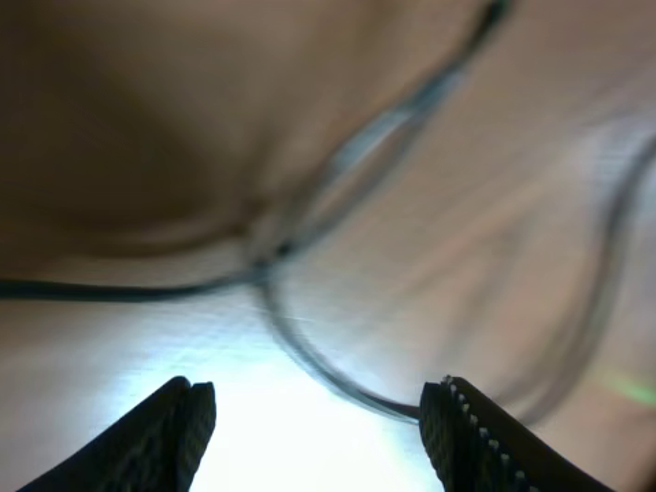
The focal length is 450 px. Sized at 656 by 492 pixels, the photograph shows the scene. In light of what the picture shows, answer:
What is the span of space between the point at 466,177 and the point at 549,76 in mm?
66

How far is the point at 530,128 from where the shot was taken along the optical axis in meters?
0.201

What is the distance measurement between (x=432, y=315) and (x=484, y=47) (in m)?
0.115

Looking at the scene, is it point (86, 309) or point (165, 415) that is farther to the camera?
point (86, 309)

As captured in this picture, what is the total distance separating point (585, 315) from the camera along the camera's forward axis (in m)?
0.229

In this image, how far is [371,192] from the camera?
17.1cm

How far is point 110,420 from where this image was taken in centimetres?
13.9

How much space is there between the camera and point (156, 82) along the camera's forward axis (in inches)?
5.36

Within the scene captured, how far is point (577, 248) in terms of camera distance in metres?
0.221

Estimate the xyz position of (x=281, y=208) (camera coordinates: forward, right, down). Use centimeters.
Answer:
(15.7, -1.6, -1.3)

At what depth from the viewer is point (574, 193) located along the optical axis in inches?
8.54

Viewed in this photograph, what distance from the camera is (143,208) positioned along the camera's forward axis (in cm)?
13.8

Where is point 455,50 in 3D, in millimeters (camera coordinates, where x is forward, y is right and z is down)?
(181, 52, -79)

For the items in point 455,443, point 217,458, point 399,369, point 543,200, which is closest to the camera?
point 455,443

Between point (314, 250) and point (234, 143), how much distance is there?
0.153 ft

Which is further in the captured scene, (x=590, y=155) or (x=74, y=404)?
(x=590, y=155)

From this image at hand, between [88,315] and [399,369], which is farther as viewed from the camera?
[399,369]

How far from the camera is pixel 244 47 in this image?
146 mm

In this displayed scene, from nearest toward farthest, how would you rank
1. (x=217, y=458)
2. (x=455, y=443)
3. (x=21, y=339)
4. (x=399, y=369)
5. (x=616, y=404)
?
(x=455, y=443) < (x=21, y=339) < (x=217, y=458) < (x=399, y=369) < (x=616, y=404)

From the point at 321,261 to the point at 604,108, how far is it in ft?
0.546

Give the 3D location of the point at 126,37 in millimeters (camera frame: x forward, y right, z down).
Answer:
(132, -61, -63)

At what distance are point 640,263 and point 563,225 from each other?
6.6 cm

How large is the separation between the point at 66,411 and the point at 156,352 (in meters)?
0.031
